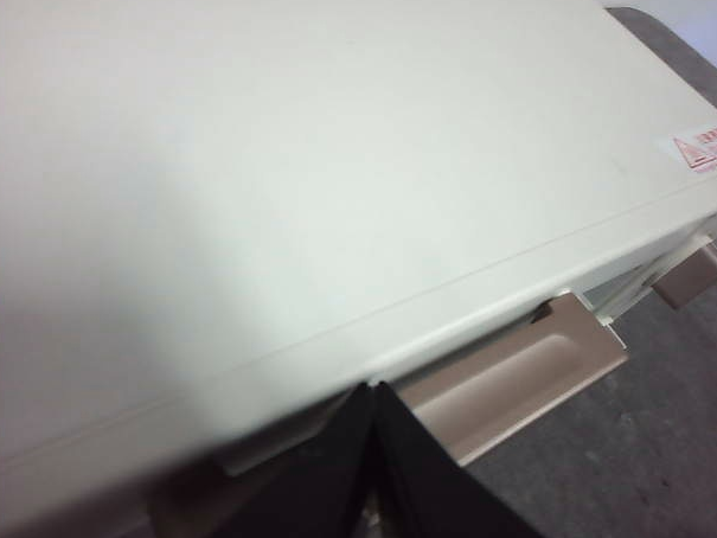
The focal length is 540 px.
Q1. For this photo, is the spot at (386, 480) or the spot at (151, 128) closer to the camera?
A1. the spot at (386, 480)

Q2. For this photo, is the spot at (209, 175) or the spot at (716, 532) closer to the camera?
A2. the spot at (209, 175)

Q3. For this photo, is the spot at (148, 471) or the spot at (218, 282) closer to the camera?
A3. the spot at (148, 471)

